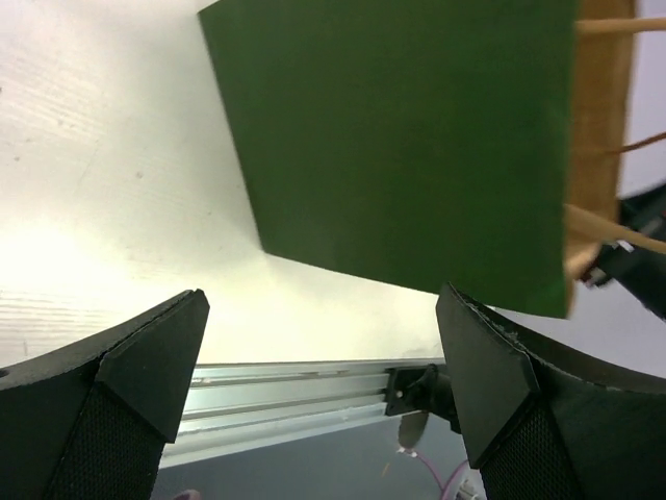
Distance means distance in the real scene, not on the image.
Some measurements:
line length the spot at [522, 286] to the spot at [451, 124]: 3.7 in
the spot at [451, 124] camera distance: 8.0 in
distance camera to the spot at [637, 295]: 14.3 in
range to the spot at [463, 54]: 7.3 in
